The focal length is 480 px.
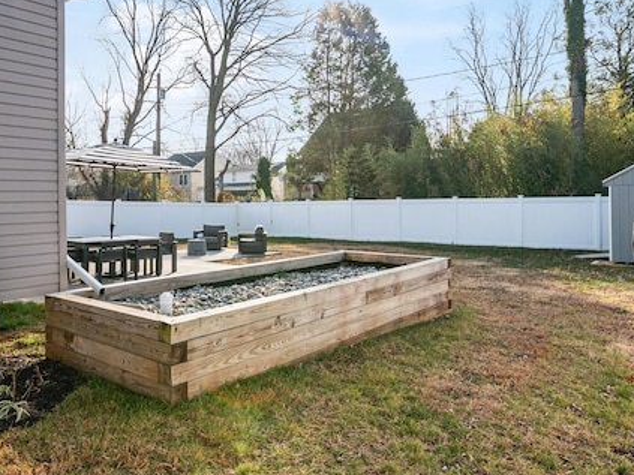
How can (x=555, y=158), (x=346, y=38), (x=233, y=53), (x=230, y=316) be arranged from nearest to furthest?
(x=230, y=316), (x=555, y=158), (x=233, y=53), (x=346, y=38)

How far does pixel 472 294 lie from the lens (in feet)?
22.0

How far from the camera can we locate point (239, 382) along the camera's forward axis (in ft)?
10.3

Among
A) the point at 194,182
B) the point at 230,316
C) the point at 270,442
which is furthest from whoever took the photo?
the point at 194,182

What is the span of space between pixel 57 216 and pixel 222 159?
35006 mm

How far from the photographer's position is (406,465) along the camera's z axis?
2429 millimetres

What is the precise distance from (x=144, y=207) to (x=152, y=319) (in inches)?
486

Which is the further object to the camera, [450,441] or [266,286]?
[266,286]

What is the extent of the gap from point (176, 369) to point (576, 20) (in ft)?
47.4

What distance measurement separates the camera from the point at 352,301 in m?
4.11

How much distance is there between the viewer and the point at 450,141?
1435 cm

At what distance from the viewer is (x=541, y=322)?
205 inches

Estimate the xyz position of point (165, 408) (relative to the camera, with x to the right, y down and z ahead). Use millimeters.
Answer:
(-856, 950, 2736)

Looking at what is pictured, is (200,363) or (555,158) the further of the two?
(555,158)

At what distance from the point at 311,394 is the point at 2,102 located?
3370mm

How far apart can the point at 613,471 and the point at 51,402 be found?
9.81ft

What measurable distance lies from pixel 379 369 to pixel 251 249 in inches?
284

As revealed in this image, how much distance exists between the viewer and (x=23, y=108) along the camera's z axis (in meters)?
3.88

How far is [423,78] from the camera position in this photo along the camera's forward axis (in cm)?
1943

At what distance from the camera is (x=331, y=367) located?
3.61m

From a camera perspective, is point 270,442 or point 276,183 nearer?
point 270,442

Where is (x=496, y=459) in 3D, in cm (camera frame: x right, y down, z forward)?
(86, 106, 253)

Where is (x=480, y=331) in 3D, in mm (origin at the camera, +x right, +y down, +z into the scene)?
(1520, 871, 4804)
